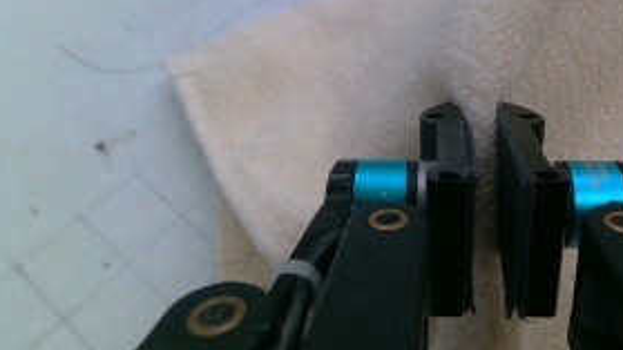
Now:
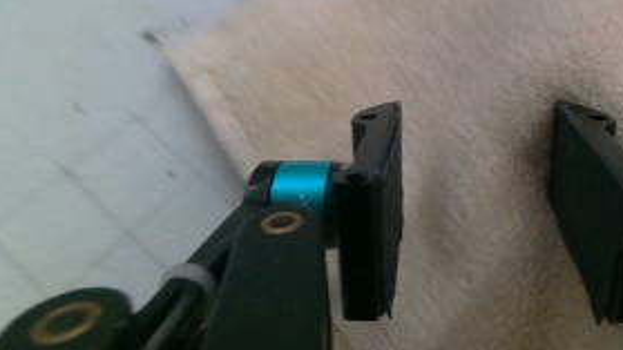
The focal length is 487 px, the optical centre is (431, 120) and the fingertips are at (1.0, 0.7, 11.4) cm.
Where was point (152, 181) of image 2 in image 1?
[89, 272]
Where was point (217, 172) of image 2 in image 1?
[147, 261]
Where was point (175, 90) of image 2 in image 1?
[118, 190]
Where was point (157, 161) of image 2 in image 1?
[95, 254]
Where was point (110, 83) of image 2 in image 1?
[63, 188]
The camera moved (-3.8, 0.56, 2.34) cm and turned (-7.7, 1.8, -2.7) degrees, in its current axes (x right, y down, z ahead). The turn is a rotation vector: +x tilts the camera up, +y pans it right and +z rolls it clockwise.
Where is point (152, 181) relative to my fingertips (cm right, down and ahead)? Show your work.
Same point in image 1: (89, 272)
Lens distortion: small
Without the rotation = (89, 272) rotated by (7.7, -1.8, 2.7) degrees = (71, 189)
Disparity in x = 71 - 152 = -81 px
Pixels from centre = 71 - 431 = -360 px
Depth = (focal length · move right - pixels from centre · move ahead) / disparity = (487 · (-3.8) - (-360) · 2.34) / (-81) = (-1850.6 - (-842.4)) / (-81) = -1008.2 / (-81) = 12.4 cm
Right of the camera = (x - centre x) · depth / focal length = (152 - 431) · 12.4 / 487 = -7.1 cm
Down from the camera = (y - centre y) · depth / focal length = (181 - 120) · 12.4 / 487 = 1.6 cm
Offset = (right, down, depth) - fingertips = (-7.1, 1.6, 12.4) - (1.0, 0.7, 11.4) = (-8.1, 0.9, 1.0) cm
Is that point where the fingertips would close? no
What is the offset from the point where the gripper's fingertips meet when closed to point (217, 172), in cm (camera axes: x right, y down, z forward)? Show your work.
Same point in image 1: (147, 261)
Lens distortion: small
Without the rotation = (147, 261) rotated by (7.7, -1.8, 2.7) degrees = (130, 181)
Disparity in x = 130 - 217 = -87 px
Pixels from centre = 130 - 431 = -301 px
Depth = (focal length · move right - pixels from centre · move ahead) / disparity = (487 · (-3.8) - (-301) · 2.34) / (-87) = (-1850.6 - (-704.34)) / (-87) = -1146.26 / (-87) = 13.2 cm
Right of the camera = (x - centre x) · depth / focal length = (217 - 431) · 13.2 / 487 = -5.8 cm
Down from the camera = (y - centre y) · depth / focal length = (172 - 120) · 13.2 / 487 = 1.4 cm
Offset = (right, down, depth) - fingertips = (-5.8, 1.4, 13.2) - (1.0, 0.7, 11.4) = (-6.8, 0.7, 1.8) cm
Is that point where the fingertips would close? no
